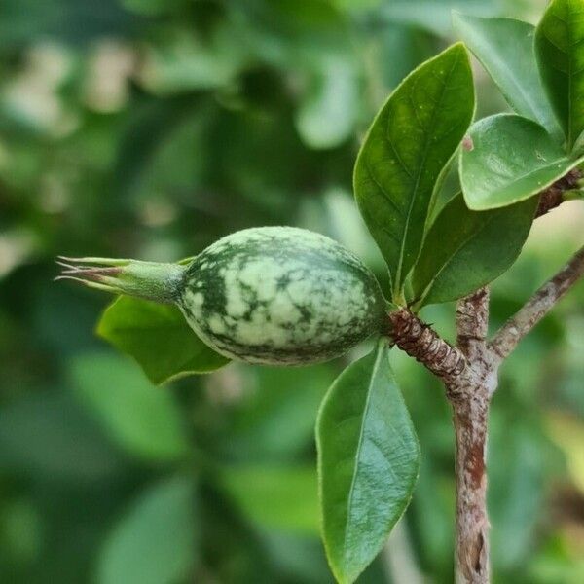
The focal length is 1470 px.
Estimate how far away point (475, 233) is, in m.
0.218
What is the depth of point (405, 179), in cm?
22.1
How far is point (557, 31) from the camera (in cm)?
22.1
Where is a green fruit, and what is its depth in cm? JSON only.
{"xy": [260, 294], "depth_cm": 20.2}
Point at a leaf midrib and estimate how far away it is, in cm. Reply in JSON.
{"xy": [418, 180], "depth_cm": 22.1}
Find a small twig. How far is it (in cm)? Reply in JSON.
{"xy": [426, 346], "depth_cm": 21.0}
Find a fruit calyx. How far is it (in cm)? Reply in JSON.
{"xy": [126, 276], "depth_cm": 20.8}
